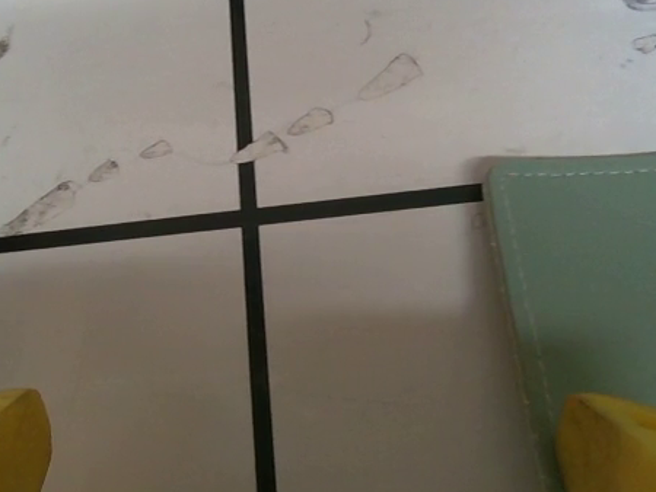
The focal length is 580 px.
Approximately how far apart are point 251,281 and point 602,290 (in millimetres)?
70

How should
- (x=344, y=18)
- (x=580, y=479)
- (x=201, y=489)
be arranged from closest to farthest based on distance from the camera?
(x=580, y=479) < (x=201, y=489) < (x=344, y=18)

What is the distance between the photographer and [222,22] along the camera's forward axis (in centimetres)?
13.6

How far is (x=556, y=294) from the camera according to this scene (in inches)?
4.61

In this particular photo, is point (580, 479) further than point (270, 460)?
No

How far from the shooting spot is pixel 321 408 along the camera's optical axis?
116 millimetres

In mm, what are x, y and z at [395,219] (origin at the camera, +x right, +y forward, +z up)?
(14, 123, 6)

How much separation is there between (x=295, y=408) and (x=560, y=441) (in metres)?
0.048

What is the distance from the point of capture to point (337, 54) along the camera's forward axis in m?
0.132

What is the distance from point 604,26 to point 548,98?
0.022 meters

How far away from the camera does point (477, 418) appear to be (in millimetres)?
114

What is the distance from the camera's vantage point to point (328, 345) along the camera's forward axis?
0.387ft

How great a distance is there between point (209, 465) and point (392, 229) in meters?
0.060

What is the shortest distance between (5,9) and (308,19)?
0.261ft

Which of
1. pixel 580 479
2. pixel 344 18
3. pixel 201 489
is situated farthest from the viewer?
pixel 344 18

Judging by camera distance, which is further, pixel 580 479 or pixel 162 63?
pixel 162 63

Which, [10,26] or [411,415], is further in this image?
[10,26]

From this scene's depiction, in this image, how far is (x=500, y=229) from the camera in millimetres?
121

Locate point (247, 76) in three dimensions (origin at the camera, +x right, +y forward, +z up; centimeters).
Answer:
(-1.9, 13.2, 4.0)

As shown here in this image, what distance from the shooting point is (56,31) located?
0.454 feet

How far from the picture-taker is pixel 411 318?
118 millimetres

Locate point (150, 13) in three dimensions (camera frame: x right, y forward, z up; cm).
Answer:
(-4.4, 13.8, 5.8)

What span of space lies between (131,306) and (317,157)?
5.1cm
